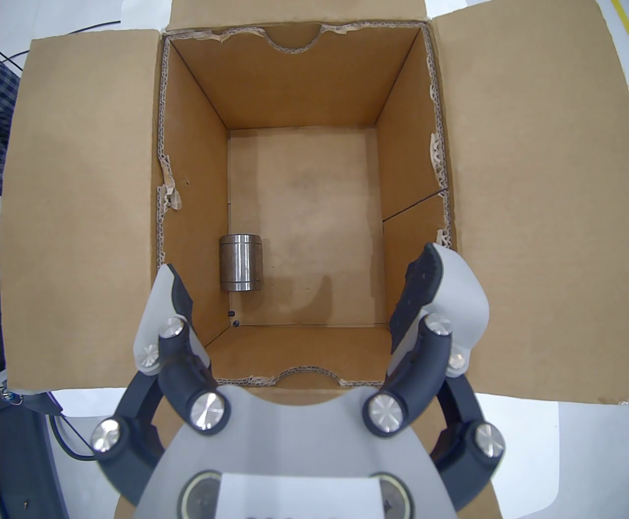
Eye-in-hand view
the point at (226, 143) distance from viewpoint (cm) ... 33.3
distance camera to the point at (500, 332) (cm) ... 15.5
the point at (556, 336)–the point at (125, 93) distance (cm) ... 36.5
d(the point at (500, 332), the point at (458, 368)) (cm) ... 11.9
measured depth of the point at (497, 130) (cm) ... 15.9
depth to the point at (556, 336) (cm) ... 13.9
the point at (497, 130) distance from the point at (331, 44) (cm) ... 16.2
